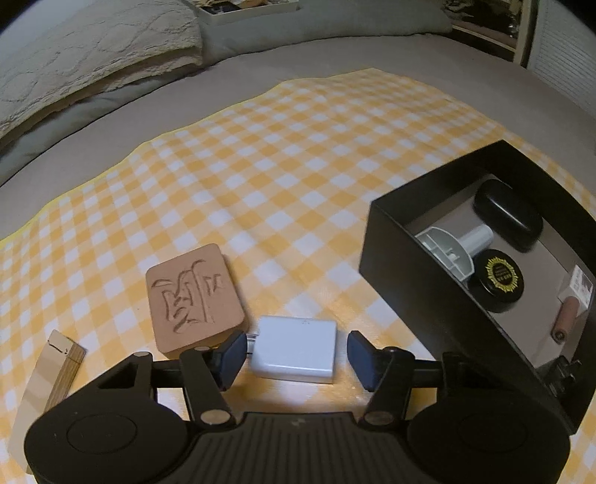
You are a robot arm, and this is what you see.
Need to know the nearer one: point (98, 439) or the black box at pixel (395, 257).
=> point (98, 439)
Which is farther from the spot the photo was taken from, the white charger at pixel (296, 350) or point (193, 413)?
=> the white charger at pixel (296, 350)
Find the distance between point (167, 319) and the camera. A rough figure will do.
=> 7 inches
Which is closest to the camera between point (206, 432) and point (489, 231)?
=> point (206, 432)
